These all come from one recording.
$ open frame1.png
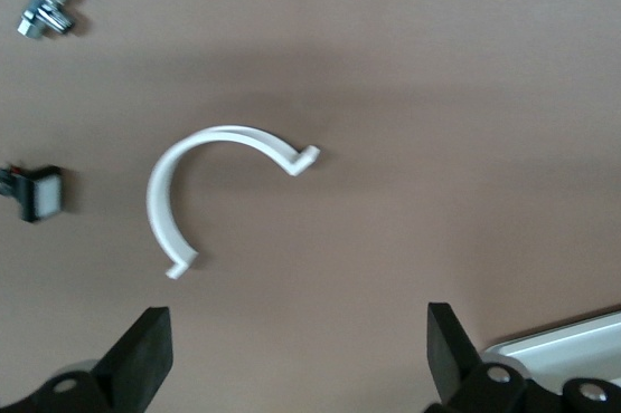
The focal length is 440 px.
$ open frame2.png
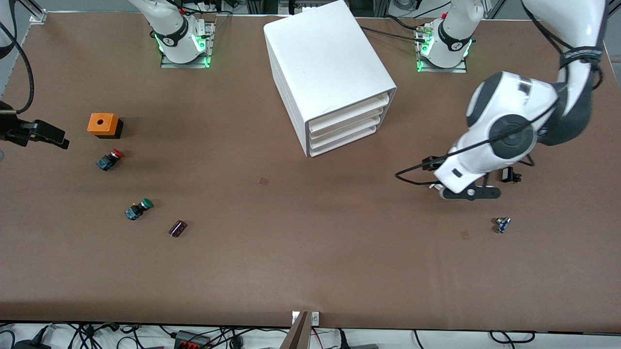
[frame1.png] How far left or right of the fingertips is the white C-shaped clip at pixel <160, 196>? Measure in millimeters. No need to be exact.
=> Left: 151 mm.
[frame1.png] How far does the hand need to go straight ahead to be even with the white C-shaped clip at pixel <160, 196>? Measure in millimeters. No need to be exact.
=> Around 248 mm.
